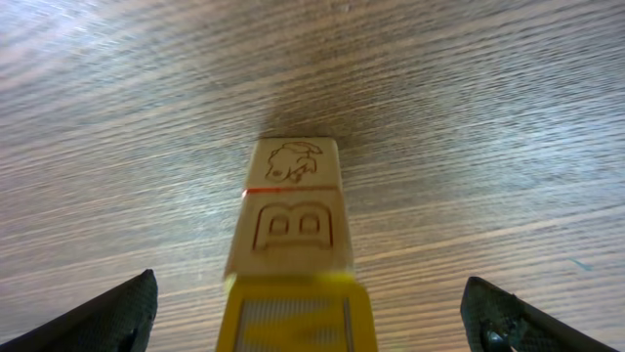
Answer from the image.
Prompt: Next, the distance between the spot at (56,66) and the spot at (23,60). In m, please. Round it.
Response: 0.01 meters

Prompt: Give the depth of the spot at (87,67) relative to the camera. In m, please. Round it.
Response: 0.10 meters

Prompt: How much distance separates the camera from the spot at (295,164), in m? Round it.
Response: 0.10 meters

